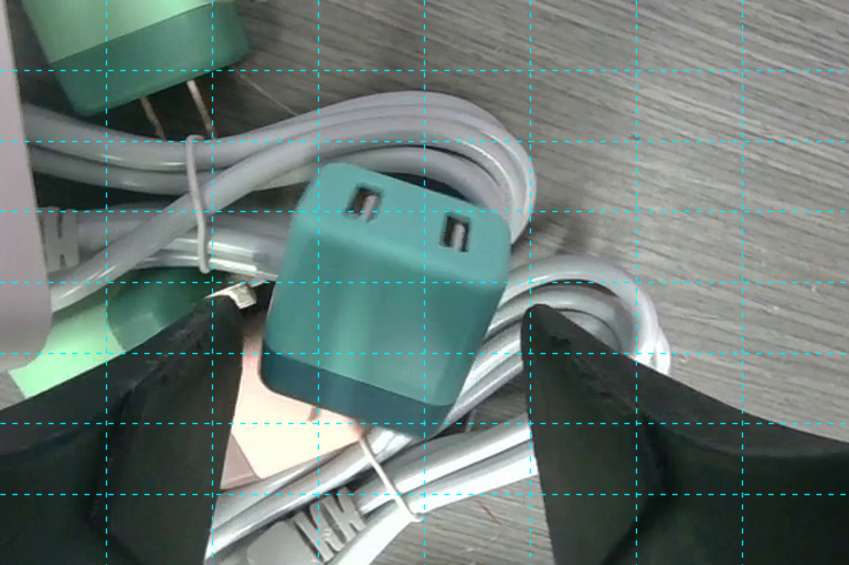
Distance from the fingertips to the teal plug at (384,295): 2.6 centimeters.
